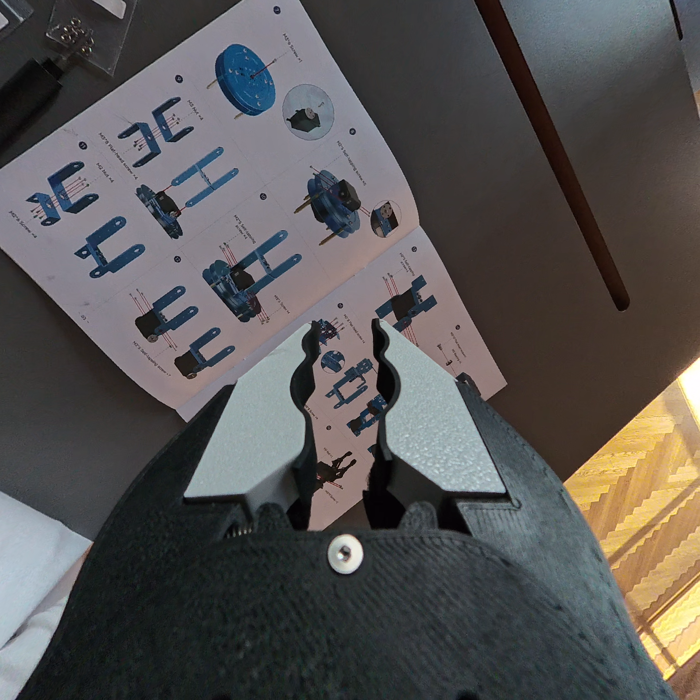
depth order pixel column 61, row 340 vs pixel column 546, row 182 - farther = pixel column 546, row 182
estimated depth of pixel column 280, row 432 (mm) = 78
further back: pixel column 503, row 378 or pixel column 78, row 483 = pixel column 503, row 378
